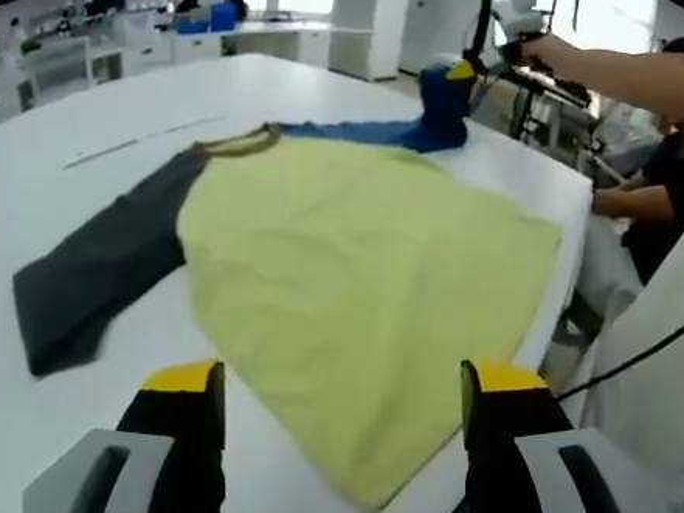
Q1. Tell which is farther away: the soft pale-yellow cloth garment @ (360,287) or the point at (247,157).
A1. point at (247,157)

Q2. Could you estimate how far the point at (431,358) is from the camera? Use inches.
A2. 8.4

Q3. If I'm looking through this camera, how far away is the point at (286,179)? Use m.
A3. 0.363

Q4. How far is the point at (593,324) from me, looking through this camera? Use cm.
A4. 71.6

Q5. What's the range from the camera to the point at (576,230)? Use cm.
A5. 36.3

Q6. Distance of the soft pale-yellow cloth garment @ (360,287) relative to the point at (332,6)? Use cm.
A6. 485.1

